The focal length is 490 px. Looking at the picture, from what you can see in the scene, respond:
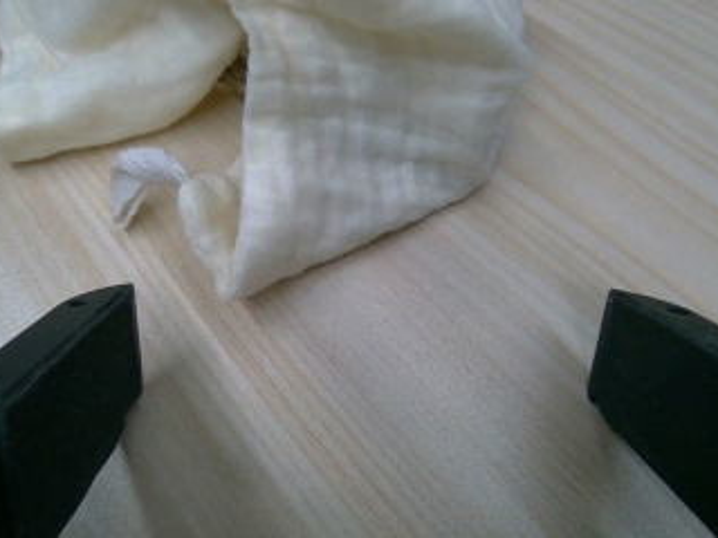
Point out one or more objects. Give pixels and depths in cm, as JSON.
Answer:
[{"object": "cream cloth", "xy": [369, 124], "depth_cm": 10.4}]

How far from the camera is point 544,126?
0.442 ft

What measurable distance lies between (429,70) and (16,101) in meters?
0.099

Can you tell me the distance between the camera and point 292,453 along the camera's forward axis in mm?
91

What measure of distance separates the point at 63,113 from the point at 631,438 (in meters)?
0.138

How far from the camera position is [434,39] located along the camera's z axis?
9.7cm

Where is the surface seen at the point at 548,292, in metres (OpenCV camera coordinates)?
(0.041, 0.005, 0.111)

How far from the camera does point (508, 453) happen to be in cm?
9.4

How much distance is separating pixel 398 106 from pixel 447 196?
0.026m

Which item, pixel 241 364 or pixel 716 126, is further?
pixel 716 126

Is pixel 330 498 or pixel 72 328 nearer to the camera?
pixel 72 328

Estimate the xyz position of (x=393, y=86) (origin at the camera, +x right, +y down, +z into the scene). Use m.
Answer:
(0.007, -0.038, 0.102)

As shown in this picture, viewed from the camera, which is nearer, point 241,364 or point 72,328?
point 72,328

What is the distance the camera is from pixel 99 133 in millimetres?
119

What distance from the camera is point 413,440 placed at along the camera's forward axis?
9.4cm

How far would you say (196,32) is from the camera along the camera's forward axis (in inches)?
4.47

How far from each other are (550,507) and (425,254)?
5.5cm

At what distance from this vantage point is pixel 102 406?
6.8cm
